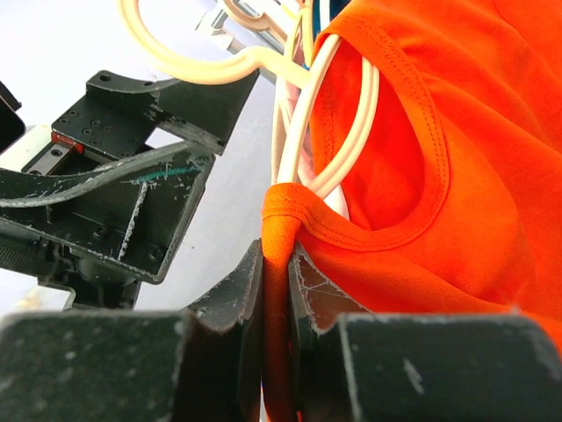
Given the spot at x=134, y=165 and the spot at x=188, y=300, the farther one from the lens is the spot at x=188, y=300.
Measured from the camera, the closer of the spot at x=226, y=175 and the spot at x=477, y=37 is the spot at x=477, y=37.
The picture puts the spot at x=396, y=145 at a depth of 18.7 centimetres.
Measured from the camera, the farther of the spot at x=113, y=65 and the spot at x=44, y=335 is the spot at x=113, y=65.
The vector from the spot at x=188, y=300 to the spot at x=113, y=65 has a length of 56.6 centimetres.
